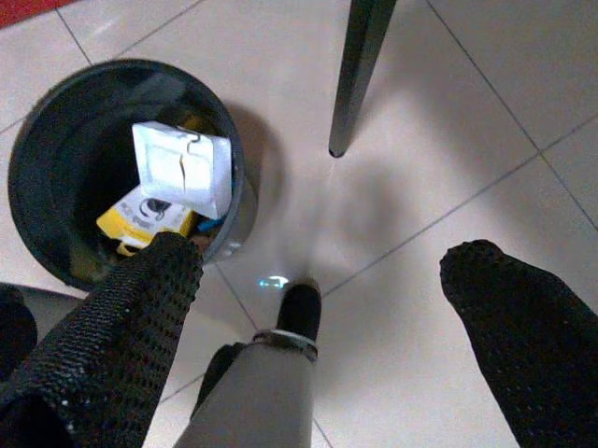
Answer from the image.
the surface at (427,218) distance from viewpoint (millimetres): 603
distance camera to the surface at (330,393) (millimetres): 589
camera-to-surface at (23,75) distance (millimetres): 655
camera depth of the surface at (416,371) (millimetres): 584
